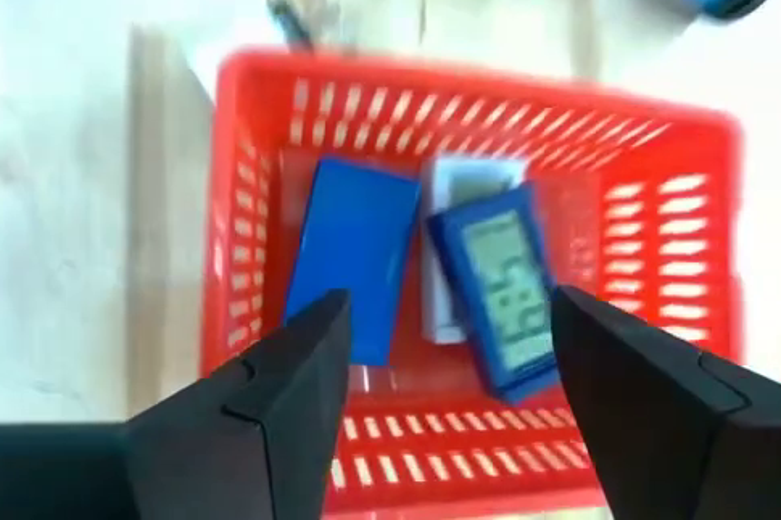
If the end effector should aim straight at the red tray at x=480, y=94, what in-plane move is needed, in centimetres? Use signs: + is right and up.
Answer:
(+0.8, +3.9)
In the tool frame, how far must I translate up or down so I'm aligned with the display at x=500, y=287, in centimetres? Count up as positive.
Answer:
-2.0
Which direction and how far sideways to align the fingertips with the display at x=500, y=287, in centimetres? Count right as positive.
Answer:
+1.7
